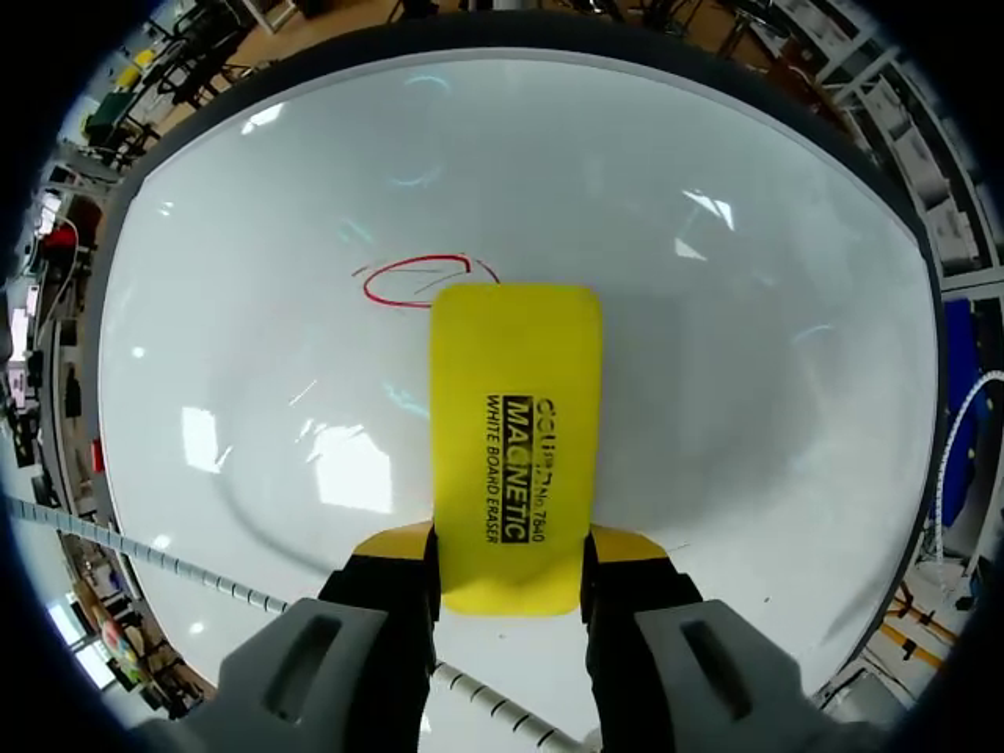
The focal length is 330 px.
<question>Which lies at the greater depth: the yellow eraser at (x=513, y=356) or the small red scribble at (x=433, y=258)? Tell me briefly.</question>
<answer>It would be the small red scribble.</answer>
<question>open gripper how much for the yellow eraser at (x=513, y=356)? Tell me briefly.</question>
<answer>It's about 4.3 cm across.</answer>
